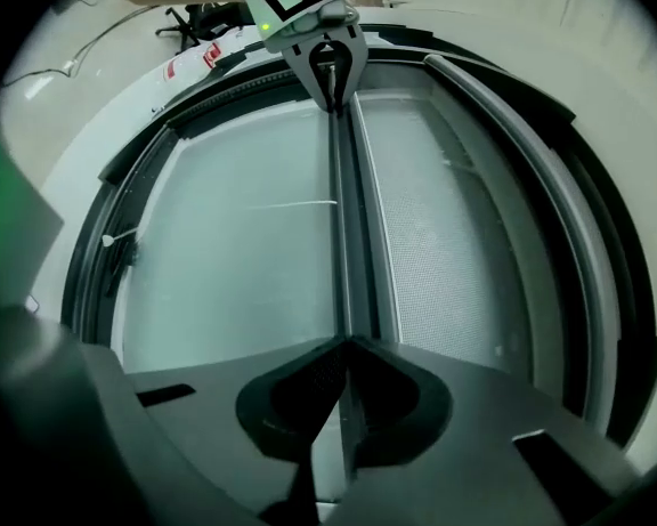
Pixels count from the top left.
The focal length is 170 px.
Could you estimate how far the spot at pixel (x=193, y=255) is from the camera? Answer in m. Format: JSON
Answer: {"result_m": 0.248}
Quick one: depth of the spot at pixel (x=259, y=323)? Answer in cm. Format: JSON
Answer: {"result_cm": 19.7}
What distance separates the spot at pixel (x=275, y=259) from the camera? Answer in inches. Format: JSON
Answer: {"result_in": 8.6}
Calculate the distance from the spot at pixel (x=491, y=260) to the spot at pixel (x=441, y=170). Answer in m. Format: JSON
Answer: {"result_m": 0.161}
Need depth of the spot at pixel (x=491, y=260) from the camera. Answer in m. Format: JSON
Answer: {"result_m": 0.169}
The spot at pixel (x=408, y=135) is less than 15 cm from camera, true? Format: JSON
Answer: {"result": false}
